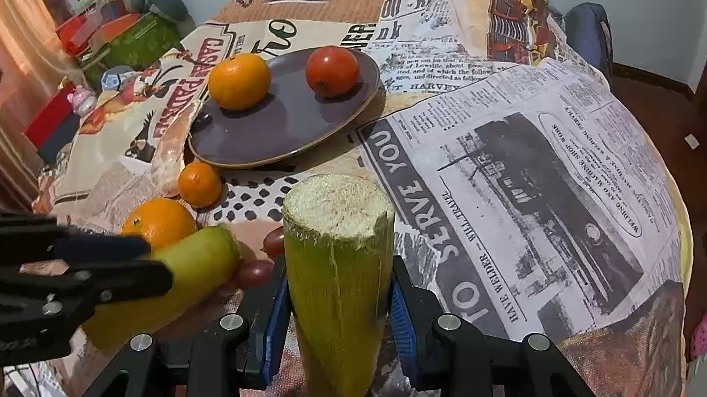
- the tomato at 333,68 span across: 5 cm
